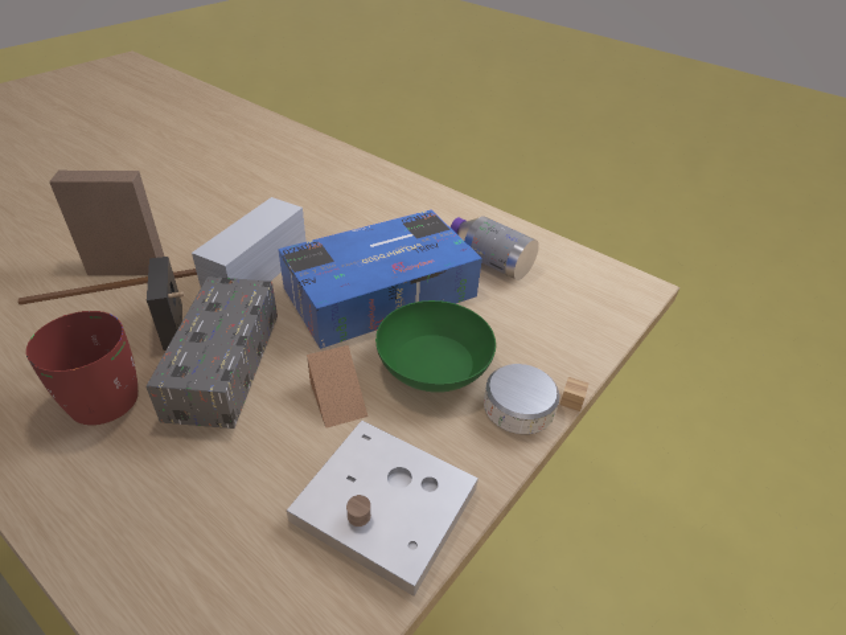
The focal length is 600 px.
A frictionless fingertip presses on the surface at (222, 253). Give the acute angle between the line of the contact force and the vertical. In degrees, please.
~0 deg.
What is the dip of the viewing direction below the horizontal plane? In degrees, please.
~41 deg.
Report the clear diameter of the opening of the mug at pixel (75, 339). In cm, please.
~9.0 cm.
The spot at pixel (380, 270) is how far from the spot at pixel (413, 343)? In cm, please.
~10.5 cm.
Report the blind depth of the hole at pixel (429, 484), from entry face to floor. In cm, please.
~0.9 cm.
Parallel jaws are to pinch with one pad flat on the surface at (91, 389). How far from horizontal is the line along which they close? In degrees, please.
~3 deg.
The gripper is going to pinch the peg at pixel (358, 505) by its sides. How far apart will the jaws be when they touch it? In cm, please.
~2.3 cm.
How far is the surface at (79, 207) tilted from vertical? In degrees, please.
~0 deg.
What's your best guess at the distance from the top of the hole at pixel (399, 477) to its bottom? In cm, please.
~0.8 cm.
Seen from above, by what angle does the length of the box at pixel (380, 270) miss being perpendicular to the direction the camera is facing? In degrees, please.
~29 deg.
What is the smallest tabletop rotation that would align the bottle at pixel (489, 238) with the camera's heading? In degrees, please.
~52 deg.
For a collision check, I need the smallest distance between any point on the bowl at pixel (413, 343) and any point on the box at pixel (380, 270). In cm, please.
~1.7 cm.
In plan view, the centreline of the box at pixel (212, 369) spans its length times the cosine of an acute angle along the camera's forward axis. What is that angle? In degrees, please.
~2 deg.
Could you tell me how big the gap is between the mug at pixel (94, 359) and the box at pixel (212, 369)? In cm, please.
~3.1 cm.
